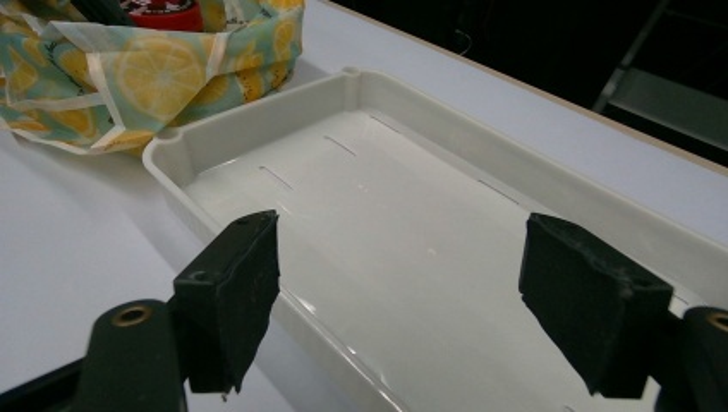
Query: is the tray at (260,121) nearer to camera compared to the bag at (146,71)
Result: no
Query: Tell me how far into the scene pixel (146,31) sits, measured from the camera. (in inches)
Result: 8.7 in or so.
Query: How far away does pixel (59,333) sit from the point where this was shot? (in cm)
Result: Its depth is about 17.7 cm.
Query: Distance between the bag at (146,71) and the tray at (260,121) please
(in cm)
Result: The distance is about 7.9 cm.
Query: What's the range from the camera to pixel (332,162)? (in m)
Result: Its depth is about 0.289 m.
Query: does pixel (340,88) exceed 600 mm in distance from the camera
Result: no
